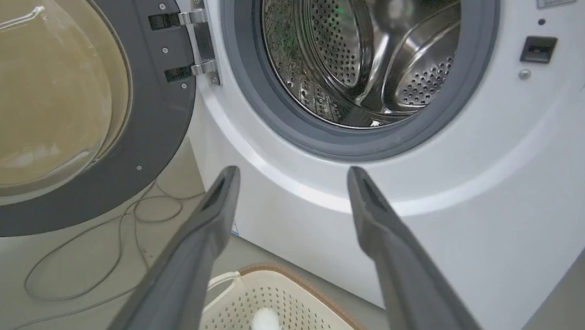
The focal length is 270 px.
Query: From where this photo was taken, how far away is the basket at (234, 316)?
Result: 44.9 centimeters
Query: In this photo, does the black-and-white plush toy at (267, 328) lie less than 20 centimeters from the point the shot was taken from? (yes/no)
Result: No
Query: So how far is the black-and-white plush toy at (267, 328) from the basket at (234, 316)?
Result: 9.1 centimeters
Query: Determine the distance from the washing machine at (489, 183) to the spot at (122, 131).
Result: 47.6 centimeters
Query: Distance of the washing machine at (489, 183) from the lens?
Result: 29.0 centimeters
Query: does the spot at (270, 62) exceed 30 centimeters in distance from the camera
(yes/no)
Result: Yes
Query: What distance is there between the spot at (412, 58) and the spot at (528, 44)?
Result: 41.3 centimeters
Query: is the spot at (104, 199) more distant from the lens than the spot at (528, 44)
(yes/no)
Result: Yes
